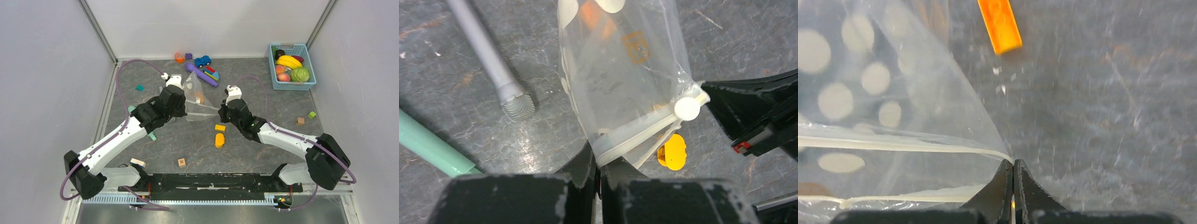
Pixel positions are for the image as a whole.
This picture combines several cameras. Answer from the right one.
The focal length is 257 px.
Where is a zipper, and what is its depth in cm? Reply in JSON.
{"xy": [885, 143], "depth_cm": 31.4}
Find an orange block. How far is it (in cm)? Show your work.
Position in the image: (999, 22)
Opposite edges: (984, 26), (1014, 16)
Span in pixels = sqrt((1014 - 984)^2 + (26 - 16)^2) = 32 px
True span ≈ 3.4 cm
Depth = focal length * true span / span in pixels = 257 * 3.4 / 32 = 27.3 cm
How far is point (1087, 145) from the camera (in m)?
0.258
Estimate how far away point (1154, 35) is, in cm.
26.1
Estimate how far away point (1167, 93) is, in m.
0.248
